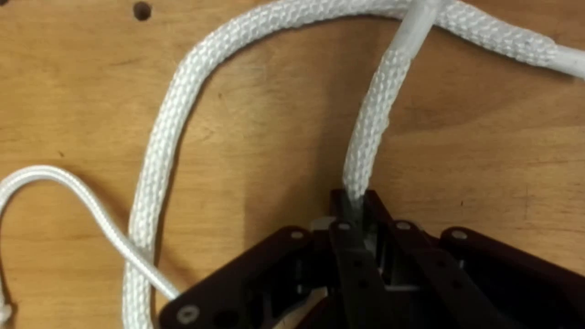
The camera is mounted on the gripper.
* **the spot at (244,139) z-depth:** 6.9 inches
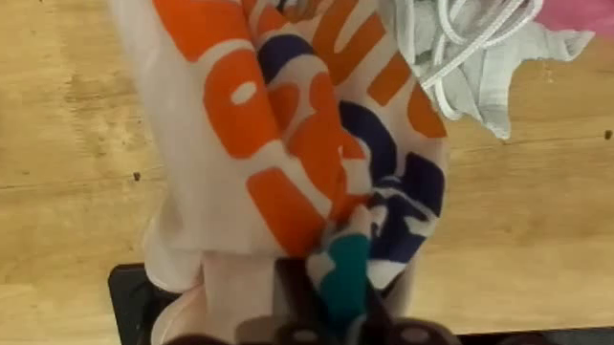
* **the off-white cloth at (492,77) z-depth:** 16.5 inches
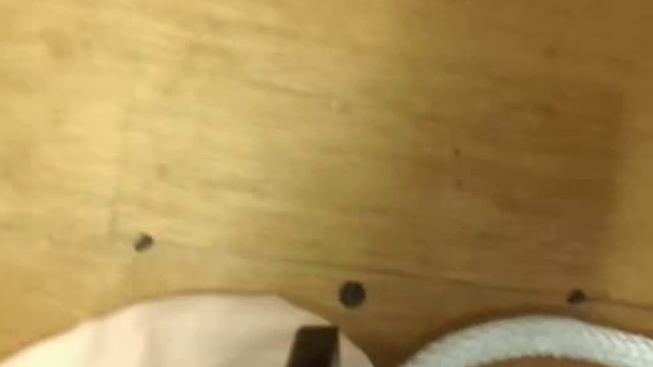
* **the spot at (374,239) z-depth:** 12.0 inches
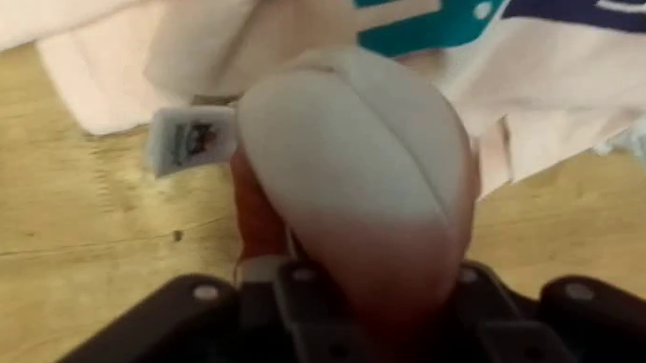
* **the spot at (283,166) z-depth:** 5.8 inches
